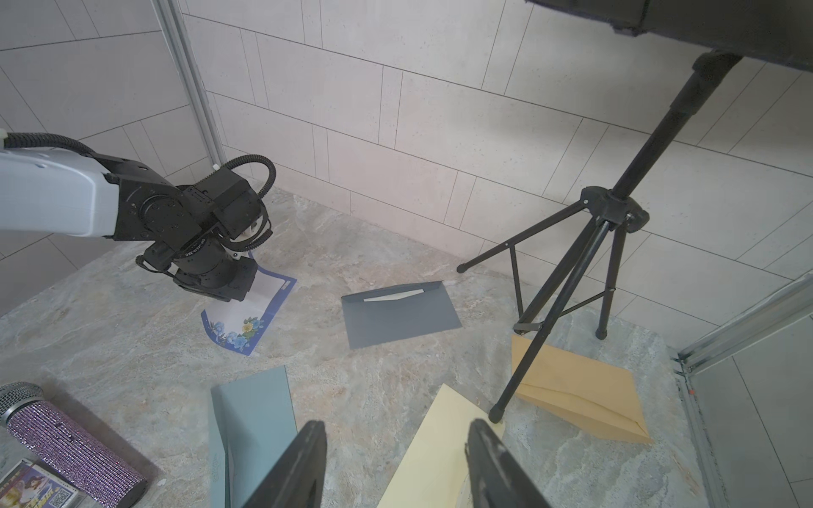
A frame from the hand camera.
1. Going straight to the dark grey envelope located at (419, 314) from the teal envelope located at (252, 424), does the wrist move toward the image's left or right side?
right
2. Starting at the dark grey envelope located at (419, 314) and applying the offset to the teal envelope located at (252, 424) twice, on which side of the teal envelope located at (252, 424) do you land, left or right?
left
